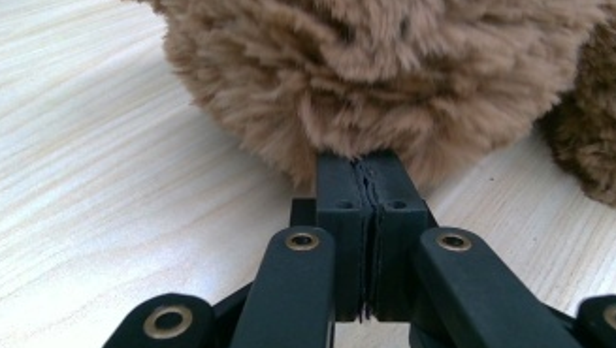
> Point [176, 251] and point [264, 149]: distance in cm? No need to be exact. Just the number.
6
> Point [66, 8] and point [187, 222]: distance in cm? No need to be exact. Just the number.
18
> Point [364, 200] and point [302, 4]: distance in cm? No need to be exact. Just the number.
4
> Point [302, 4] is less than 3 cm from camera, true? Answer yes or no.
No.
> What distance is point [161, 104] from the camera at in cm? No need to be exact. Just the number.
19
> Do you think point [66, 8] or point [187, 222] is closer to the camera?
point [187, 222]
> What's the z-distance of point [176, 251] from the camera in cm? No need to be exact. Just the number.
14
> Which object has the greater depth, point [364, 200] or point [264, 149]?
point [264, 149]
